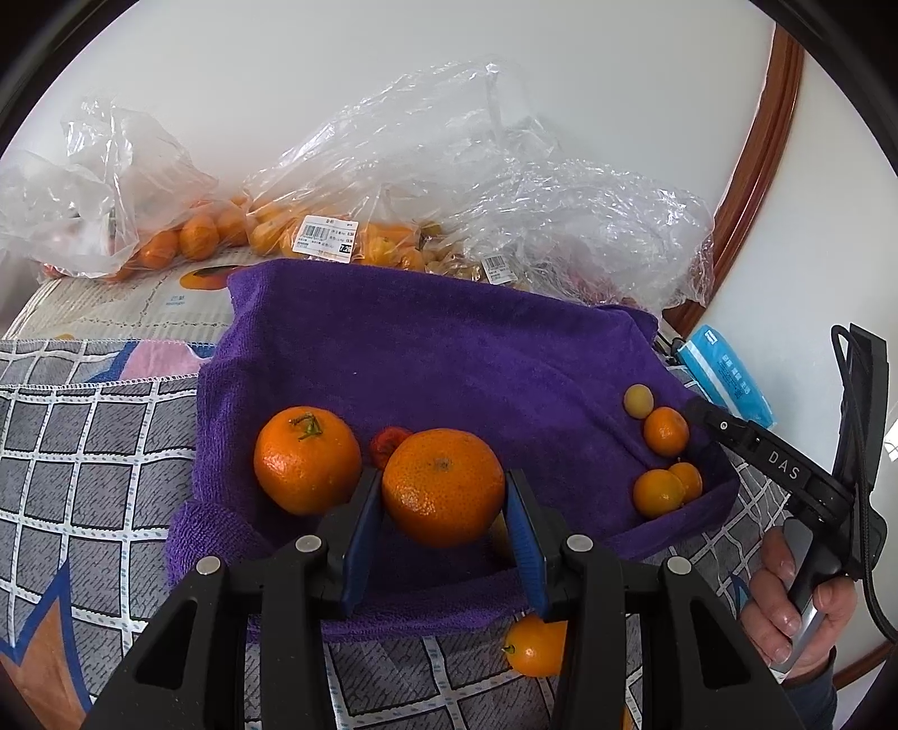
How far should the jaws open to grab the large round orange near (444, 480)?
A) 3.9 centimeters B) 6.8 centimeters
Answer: A)
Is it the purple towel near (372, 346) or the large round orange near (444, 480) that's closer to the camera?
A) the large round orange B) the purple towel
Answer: A)
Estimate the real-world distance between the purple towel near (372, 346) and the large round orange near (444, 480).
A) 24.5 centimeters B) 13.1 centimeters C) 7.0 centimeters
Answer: B)
